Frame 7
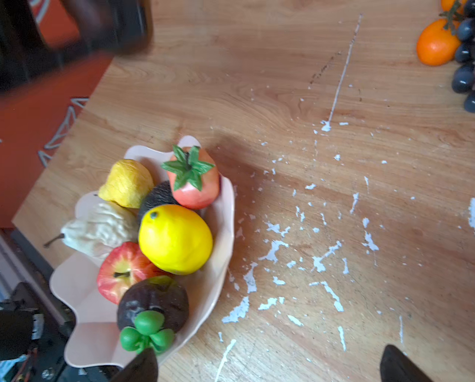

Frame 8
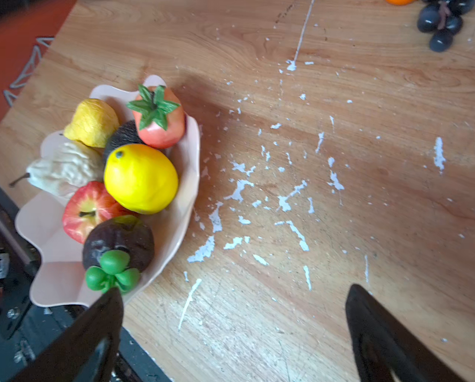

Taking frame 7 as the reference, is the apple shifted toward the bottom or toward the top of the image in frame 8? toward the top
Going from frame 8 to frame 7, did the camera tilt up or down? up
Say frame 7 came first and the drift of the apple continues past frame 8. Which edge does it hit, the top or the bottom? the top
